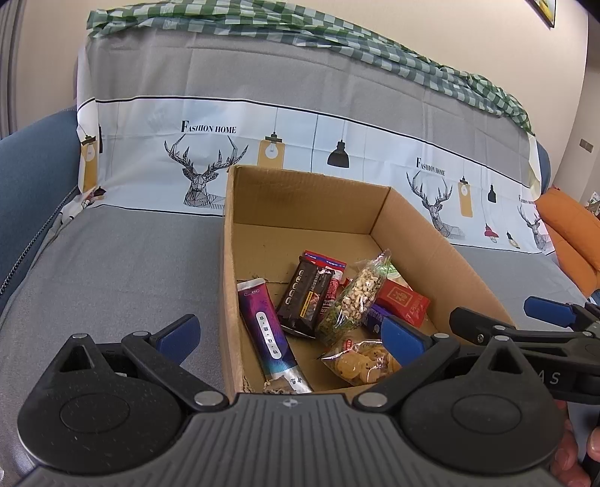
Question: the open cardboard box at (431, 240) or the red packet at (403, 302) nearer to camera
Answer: The red packet

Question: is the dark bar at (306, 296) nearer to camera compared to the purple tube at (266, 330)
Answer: No

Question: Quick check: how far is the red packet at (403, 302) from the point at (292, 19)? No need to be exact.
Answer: 65 centimeters

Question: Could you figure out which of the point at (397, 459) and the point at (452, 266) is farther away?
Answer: The point at (452, 266)

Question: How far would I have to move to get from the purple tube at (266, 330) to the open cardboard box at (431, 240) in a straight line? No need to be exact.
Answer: 26 centimeters

